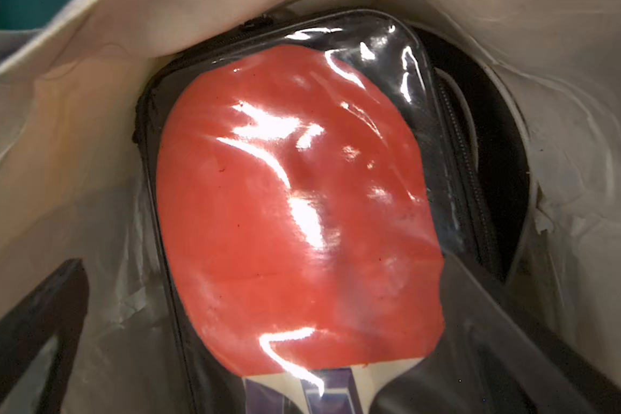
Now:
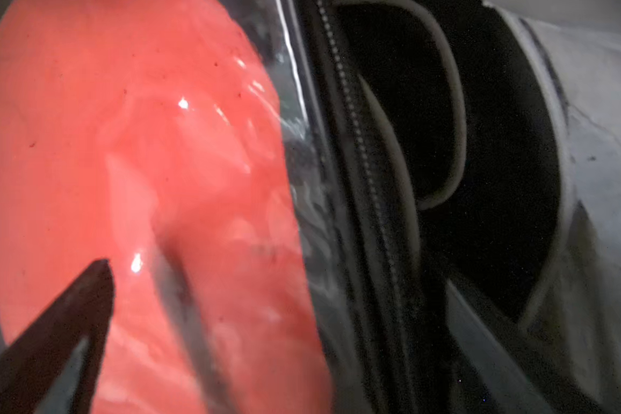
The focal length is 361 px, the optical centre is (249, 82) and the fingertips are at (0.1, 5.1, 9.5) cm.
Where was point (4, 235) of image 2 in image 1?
[186, 239]
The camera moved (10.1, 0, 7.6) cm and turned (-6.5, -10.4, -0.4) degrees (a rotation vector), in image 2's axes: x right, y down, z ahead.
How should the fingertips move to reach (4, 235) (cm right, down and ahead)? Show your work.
Same point in image 1: (186, 239)
Lens distortion: small
Without the rotation = (186, 239) rotated by (6.5, 10.4, 0.4) degrees = (253, 190)
Shift in x = 253 - 4 = 249 px
Pixels from centre = 253 - 249 = 4 px
Depth = (focal length · move right - pixels from centre · move ahead) / shift = (361 · 10.1 - 4 · 7.6) / 249 = (3646.1 - 30.4) / 249 = 3615.7 / 249 = 14.5 cm
Right of the camera ≈ -9.9 cm
Down from the camera ≈ 5.8 cm
From the fingertips = (right, down, depth) - fingertips = (-9.9, 5.8, 14.5) - (0.1, 5.1, 9.5) = (-10.0, 0.7, 5.0) cm
Would the fingertips close on that exact spot? no
